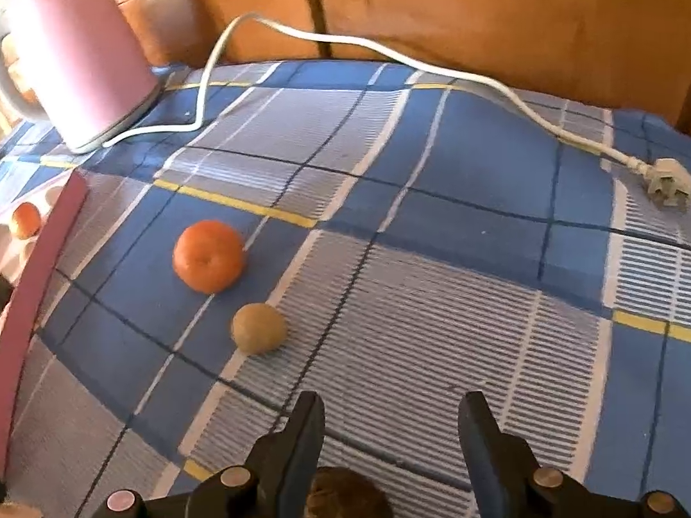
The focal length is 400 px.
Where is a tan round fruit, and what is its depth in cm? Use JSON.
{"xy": [258, 324], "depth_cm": 18.1}
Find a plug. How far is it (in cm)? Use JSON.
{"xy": [668, 182], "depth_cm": 21.1}
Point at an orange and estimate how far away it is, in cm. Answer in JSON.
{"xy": [208, 260], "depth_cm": 19.5}
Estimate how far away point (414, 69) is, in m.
0.31
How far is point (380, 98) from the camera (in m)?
0.30
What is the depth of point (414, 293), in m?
0.20
